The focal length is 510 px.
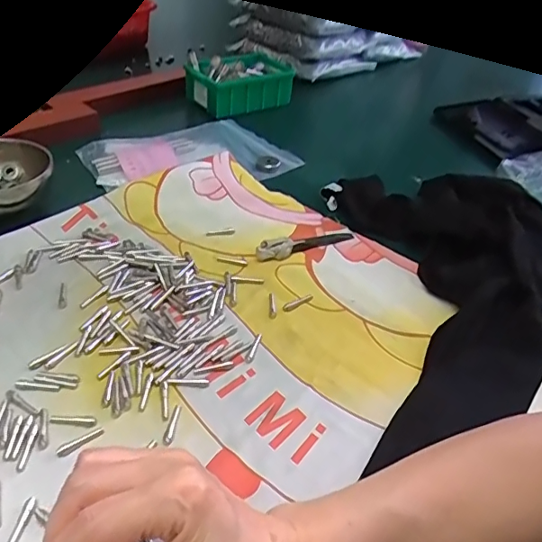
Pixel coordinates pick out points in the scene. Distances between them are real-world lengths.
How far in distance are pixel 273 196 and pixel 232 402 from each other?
10.92 inches

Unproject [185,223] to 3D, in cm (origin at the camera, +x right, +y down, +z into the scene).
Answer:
(-8.5, -4.7, 51.4)

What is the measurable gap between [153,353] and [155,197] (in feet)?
0.669

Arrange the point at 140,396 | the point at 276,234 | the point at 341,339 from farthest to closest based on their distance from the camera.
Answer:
the point at 276,234 → the point at 341,339 → the point at 140,396

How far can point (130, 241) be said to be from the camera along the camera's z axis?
477mm

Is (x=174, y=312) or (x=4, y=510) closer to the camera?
(x=4, y=510)

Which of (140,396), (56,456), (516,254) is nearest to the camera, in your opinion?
(56,456)

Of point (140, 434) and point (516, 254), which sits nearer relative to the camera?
point (140, 434)

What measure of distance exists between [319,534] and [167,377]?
16.5 cm

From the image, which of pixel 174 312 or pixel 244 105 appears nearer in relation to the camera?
pixel 174 312

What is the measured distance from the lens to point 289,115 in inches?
30.93

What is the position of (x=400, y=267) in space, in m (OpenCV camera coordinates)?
(0.123, -0.003, 0.491)

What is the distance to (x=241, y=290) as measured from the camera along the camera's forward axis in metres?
0.443

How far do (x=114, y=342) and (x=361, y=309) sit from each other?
7.86 inches

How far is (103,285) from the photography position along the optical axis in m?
0.434

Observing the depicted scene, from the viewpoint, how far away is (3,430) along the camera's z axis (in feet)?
1.057

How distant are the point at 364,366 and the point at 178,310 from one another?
0.504ft

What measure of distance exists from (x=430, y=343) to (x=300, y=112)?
47.6cm

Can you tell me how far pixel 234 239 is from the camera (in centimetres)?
50.4

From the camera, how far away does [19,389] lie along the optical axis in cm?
34.7

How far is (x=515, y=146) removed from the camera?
71.7cm

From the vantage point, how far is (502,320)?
407 millimetres

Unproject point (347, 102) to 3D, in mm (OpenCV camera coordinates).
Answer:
(118, -258, 787)
